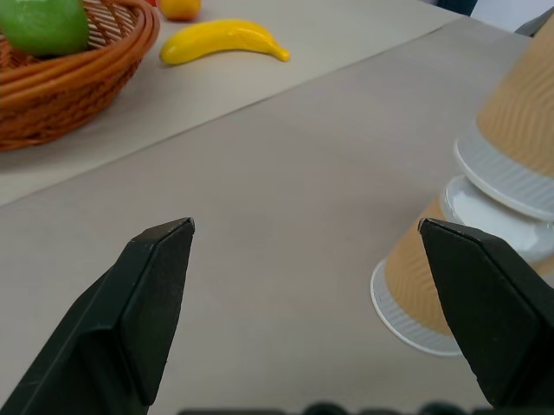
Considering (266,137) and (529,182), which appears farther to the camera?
(266,137)

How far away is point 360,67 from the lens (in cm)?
44.8

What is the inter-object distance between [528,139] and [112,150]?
0.922ft

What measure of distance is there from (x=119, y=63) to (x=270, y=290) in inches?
8.03

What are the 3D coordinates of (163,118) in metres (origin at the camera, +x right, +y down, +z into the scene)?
(-0.107, -0.085, 0.321)

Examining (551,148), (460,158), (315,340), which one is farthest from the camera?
(315,340)

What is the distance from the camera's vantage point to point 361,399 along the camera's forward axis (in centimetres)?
17.1

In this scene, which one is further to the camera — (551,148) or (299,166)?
(299,166)

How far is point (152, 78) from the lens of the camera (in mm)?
370

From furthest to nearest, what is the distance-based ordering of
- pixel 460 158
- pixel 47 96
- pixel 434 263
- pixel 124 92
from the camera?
pixel 124 92
pixel 47 96
pixel 460 158
pixel 434 263

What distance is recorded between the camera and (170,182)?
0.265m

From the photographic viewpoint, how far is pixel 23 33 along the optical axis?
0.301 m

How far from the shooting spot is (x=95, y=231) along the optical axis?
22.7 centimetres

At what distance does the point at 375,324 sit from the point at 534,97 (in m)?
0.138

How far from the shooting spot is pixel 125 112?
12.64 inches

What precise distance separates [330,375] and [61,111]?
0.866 feet

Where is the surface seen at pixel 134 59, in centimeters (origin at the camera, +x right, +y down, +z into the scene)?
(-11.4, -12.1, 27.3)

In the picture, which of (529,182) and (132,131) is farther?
(132,131)

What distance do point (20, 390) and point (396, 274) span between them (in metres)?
0.185

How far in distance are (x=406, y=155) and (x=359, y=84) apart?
0.137 metres

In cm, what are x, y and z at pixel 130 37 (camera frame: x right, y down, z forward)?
(-11.6, -13.6, 26.9)

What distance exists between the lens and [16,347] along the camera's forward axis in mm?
173

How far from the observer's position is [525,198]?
144mm
